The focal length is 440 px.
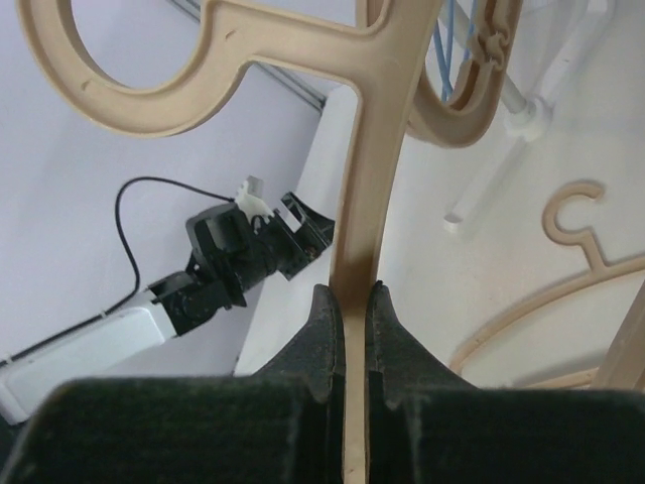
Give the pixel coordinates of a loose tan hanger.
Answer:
(594,260)

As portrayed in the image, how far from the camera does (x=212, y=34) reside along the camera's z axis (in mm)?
131

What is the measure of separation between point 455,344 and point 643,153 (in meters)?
0.31

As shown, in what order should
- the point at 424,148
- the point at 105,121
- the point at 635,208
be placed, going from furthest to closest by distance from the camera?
the point at 424,148
the point at 635,208
the point at 105,121

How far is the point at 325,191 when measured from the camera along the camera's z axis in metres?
0.91

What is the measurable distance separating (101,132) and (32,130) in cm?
10.3

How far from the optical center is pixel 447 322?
22.27 inches

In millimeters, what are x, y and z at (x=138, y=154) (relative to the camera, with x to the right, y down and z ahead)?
(-354, -169, 876)

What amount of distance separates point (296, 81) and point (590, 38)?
0.68m

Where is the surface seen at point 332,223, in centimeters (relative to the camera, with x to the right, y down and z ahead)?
(1.6, -2.8, 67.2)

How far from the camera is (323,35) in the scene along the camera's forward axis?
0.398 feet

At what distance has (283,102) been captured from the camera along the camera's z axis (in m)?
1.07

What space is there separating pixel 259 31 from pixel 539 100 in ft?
1.77

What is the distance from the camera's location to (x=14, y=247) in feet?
2.51

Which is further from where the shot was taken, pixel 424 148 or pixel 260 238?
pixel 424 148

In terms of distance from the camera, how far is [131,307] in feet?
1.73

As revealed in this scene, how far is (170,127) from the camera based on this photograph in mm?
144

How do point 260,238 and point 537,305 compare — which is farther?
point 260,238
